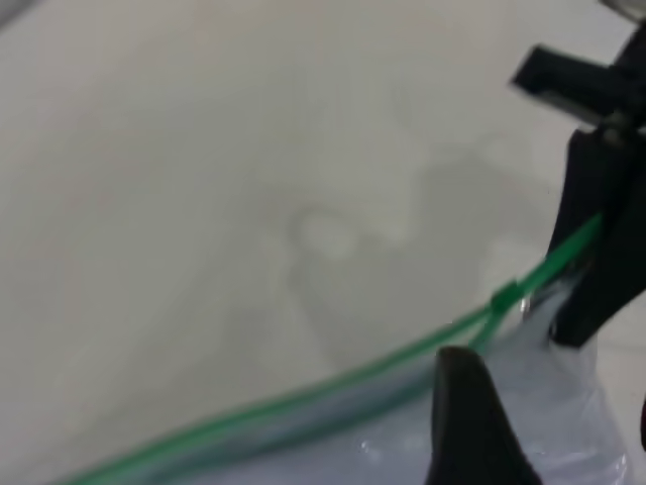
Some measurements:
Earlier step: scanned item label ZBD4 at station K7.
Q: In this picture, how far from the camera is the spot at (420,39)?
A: 52.8 cm.
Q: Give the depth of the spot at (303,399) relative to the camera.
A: 34.9 cm.
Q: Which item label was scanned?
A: ZBD4
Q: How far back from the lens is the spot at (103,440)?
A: 31.1 cm.
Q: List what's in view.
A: black gripper fingers, translucent bag with green strip, pale surface
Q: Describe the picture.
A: Black gripper fingers are at a translucent plastic bag with a green strip along its edge, above a pale, blurry surface.
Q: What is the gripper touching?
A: a clear plastic bag with a green edge
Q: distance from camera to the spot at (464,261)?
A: 43.2 cm.
